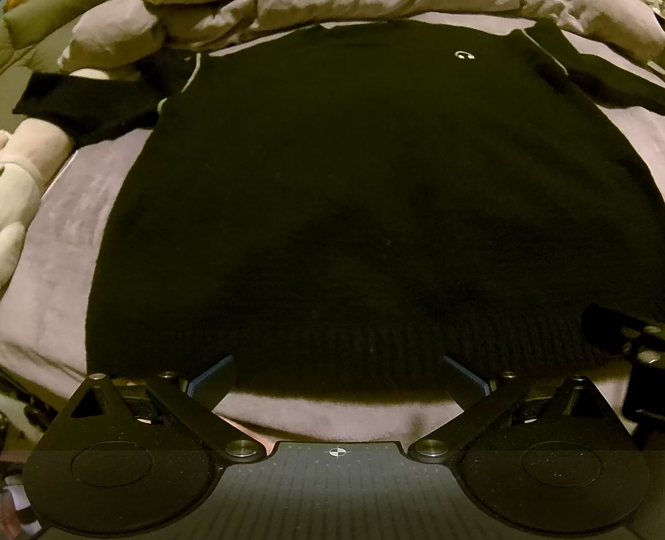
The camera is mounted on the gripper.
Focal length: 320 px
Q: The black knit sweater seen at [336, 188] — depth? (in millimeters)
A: around 239 mm
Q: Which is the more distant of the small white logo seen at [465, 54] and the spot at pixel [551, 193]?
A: the small white logo seen at [465, 54]
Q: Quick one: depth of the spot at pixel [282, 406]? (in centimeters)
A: around 18.8 cm
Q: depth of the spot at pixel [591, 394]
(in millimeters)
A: around 66 mm
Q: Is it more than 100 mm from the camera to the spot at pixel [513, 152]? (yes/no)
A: yes
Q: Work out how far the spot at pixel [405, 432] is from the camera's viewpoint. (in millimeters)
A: around 172 mm
